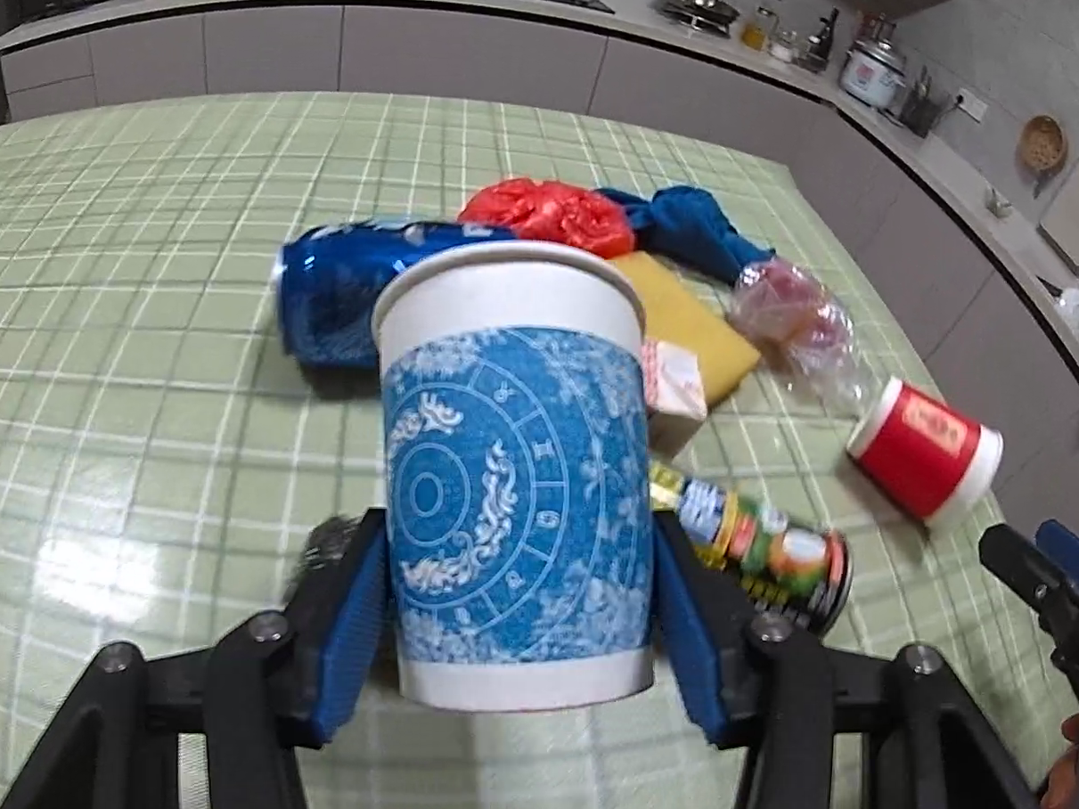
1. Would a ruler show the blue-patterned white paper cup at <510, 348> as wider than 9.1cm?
no
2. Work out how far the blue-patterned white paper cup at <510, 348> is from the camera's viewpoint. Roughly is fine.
0.10m
